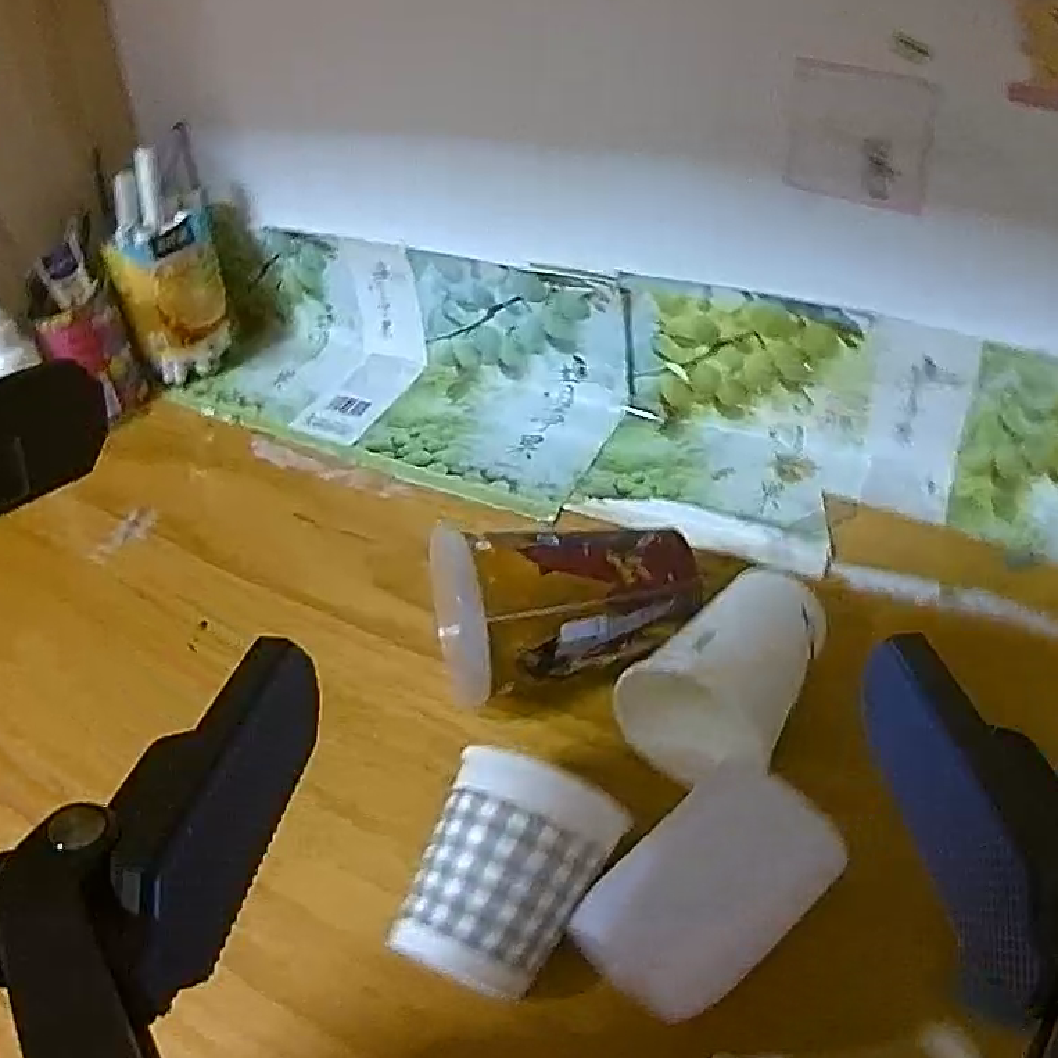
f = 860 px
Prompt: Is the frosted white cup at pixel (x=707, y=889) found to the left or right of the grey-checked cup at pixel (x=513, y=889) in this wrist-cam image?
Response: right

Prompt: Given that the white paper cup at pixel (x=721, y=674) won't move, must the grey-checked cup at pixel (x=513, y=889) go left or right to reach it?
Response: right

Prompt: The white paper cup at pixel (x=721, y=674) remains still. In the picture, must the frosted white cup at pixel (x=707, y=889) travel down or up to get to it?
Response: up

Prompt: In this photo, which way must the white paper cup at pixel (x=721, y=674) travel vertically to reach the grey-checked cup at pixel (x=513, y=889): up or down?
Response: down

